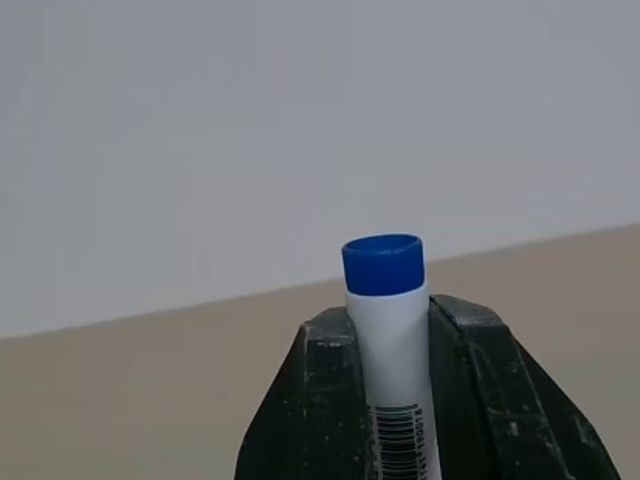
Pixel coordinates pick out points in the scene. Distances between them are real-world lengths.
Euclidean distance the point at x=298, y=452 to the point at x=380, y=397: 3.2 cm
Euclidean distance the point at x=457, y=370 to the point at x=282, y=189: 51.7 cm
Euclidean distance the point at x=261, y=423 to the point at x=412, y=401: 3.1 cm
viewer distance to the point at x=457, y=370: 7.6 cm
nearer of the point at x=282, y=189 and the point at x=412, y=401: The point at x=412, y=401
estimated depth of the point at x=261, y=423: 6.9 cm
